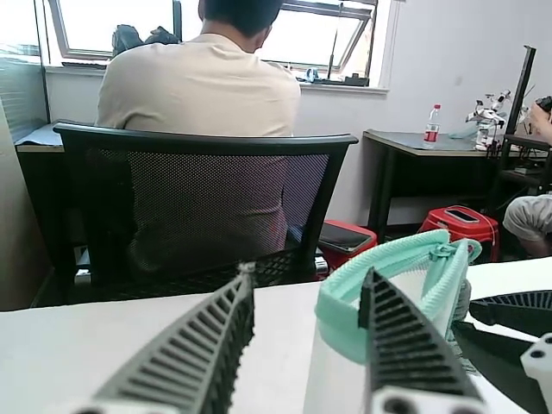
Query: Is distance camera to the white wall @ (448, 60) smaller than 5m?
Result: Yep.
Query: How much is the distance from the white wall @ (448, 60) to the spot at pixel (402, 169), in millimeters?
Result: ~680mm
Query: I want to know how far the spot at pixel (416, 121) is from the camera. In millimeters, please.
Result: That's 2239mm.
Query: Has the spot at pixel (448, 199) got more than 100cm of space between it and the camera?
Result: Yep.
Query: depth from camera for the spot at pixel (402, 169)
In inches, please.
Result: Somewhere near 81.4in.
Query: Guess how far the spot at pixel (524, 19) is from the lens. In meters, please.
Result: Approximately 2.127m.
